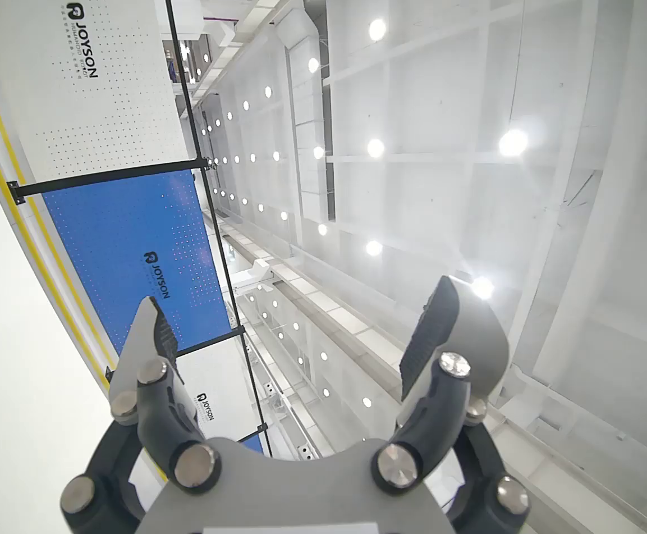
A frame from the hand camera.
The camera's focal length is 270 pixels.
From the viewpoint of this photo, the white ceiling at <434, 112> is 4.24 m away.
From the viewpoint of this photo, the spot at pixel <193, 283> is 2.10 m away.
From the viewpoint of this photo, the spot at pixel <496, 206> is 4.09 m away.
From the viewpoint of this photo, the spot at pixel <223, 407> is 2.54 m away.
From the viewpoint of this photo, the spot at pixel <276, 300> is 7.30 m away.
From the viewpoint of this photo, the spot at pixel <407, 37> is 4.18 m away.
